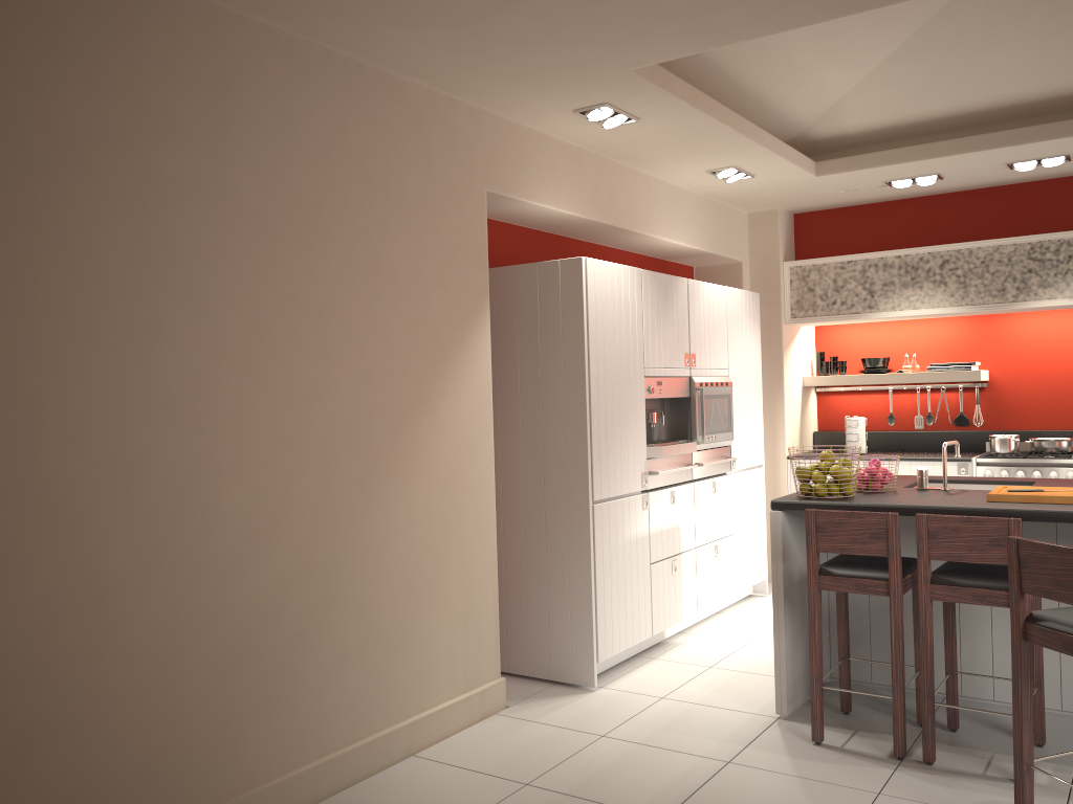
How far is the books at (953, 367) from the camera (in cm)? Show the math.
Edge pixels: (927, 367), (979, 366)
Real size ≈ 41.2 cm
Size in pixels = √((979 - 927)² + (367 - 366)²) = 52 px
Focal length ≈ 930 px
Depth = focal length · real size / size in pixels = 930 · 41.2 / 52 = 736.8 cm
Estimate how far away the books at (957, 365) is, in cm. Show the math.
Edge pixels: (927, 366), (979, 365)
Real size ≈ 40.9 cm
Size in pixels = √((979 - 927)² + (366 - 365)²) = 52 px
Depth = focal length · real size / size in pixels = 930 · 40.9 / 52 = 731.5 cm
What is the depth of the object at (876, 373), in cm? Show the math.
Edge pixels: (859, 372), (890, 372)
Real size ≈ 25.4 cm
Size in pixels = 890 - 859 = 31 px
Depth = focal length · real size / size in pixels = 930 · 25.4 / 31 = 762.0 cm
